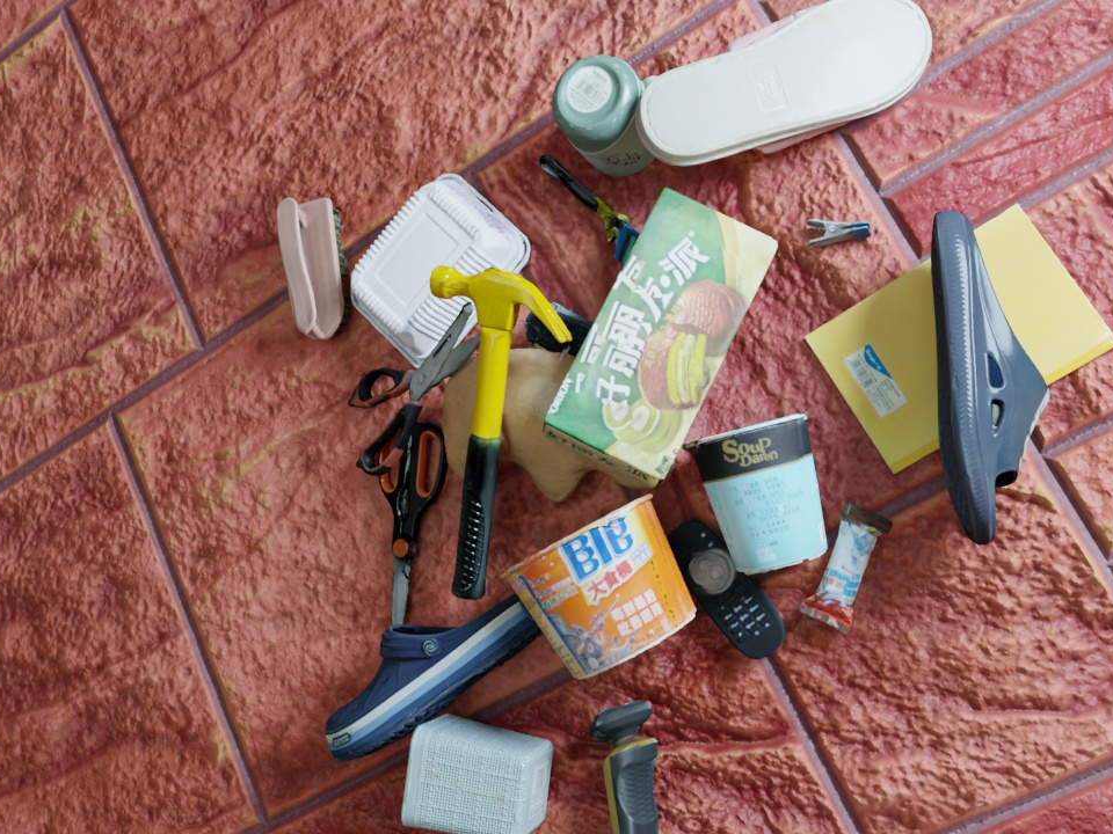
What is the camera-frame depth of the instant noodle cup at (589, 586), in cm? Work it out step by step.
Opposite edges: (537, 625), (673, 552)
Real size parallel to the image plane ≈ 13.3 cm
Apparent size = sqrt((673 - 537)^2 + (625 - 552)^2) = 154 px
Focal length ≈ 1060 px
Distance from the camera = focal length * real size / apparent size = 1060 * 13.3 / 154 = 91.5 cm
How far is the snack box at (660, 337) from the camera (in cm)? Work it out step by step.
Opposite edges: (725, 214), (599, 468)
Real size parallel to the image plane ≈ 24.6 cm
Apparent size = sqrt((725 - 599)^2 + (468 - 214)^2) = 284 px
Distance from the camera = focal length * real size / apparent size = 1060 * 24.6 / 284 = 91.8 cm
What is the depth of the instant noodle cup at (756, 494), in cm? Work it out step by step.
Opposite edges: (745, 427), (782, 568)
Real size parallel to the image plane ≈ 12.4 cm
Apparent size = sqrt((782 - 745)^2 + (568 - 427)^2) = 146 px
Distance from the camera = focal length * real size / apparent size = 1060 * 12.4 / 146 = 90.0 cm
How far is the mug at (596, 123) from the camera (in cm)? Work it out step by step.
Opposite edges: (603, 55), (603, 173)
Real size parallel to the image plane ≈ 10.9 cm
Apparent size = 173 - 55 = 118 px
Distance from the camera = focal length * real size / apparent size = 1060 * 10.9 / 118 = 97.9 cm
